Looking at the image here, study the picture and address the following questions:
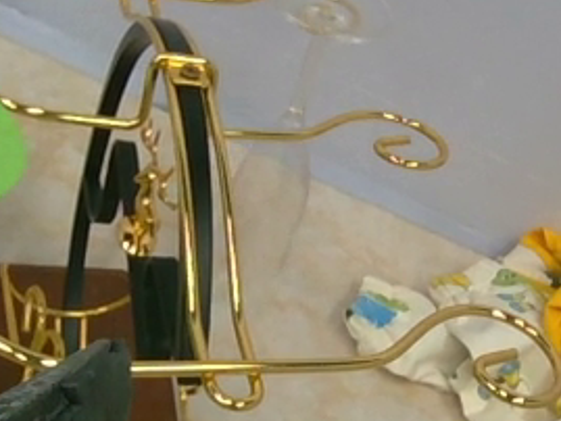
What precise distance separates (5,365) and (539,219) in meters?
0.483

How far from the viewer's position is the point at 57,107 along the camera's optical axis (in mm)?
714

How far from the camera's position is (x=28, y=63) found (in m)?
0.739

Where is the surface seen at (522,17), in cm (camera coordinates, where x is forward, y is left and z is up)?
(64.0, -19.3, 15.4)

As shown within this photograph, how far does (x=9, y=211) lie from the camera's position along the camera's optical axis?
0.621 meters

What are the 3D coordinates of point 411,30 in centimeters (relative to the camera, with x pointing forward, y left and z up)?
(67.5, -11.0, 14.9)

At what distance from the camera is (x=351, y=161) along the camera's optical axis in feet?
2.515

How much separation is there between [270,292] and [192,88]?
0.347 m

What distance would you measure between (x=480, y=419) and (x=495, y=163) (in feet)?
0.804

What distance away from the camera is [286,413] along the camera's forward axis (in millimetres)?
573

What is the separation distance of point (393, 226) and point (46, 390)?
0.645 m

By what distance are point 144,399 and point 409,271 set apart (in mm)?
273

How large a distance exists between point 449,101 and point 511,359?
23.6cm

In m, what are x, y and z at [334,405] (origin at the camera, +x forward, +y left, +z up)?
(0.591, -0.040, -0.142)

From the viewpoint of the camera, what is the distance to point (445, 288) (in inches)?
25.97

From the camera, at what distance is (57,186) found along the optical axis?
653 mm

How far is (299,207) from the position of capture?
2.373 ft

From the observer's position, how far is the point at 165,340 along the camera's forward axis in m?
0.298
